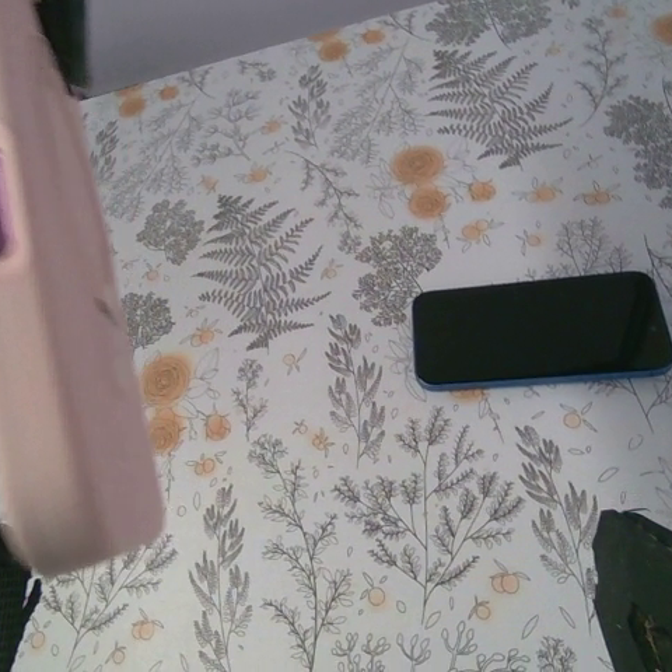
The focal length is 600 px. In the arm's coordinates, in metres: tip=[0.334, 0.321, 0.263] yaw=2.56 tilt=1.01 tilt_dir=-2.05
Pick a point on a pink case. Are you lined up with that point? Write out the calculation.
Pink case: at (67, 454)
Going straight down, the gripper lands at: (408, 667)
Gap right in the image: about -0.027 m
Gap up in the image: about 0.006 m
Image right, in the arm's axes = (cos(yaw), sin(yaw)) = (cos(2.56), sin(2.56)) = (-0.836, 0.549)
Image up, in the arm's axes = (-sin(yaw), cos(yaw)) = (-0.549, -0.836)
Move = gap right * image right + gap up * image up = -0.027 * (-0.836, 0.549) + 0.006 * (-0.549, -0.836) = (0.019, -0.020) m
Target = tip + move = (0.334, 0.321) + (0.019, -0.020) = (0.353, 0.301) m
Distance to move = sqrt(0.019^2 + (-0.020)^2) = 0.028 m
Lined up (within 0.02 m)? 0.028 >= 0.02, so no
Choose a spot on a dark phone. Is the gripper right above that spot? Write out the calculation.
Dark phone: at (566, 329)
Going straight down, the gripper lands at: (408, 667)
Gap right in the image: about 0.111 m
Gap up in the image: about 0.178 m
Image right, in the arm's axes = (cos(yaw), sin(yaw)) = (cos(2.56), sin(2.56)) = (-0.836, 0.549)
Image up, in the arm's axes = (-sin(yaw), cos(yaw)) = (-0.549, -0.836)
Move = gap right * image right + gap up * image up = 0.111 * (-0.836, 0.549) + 0.178 * (-0.549, -0.836) = (-0.191, -0.088) m
Target = tip + move = (0.334, 0.321) + (-0.191, -0.088) = (0.143, 0.233) m
Distance to move = sqrt((-0.191)^2 + (-0.088)^2) = 0.210 m
Lined up (within 0.02 m)? 0.210 >= 0.02, so no
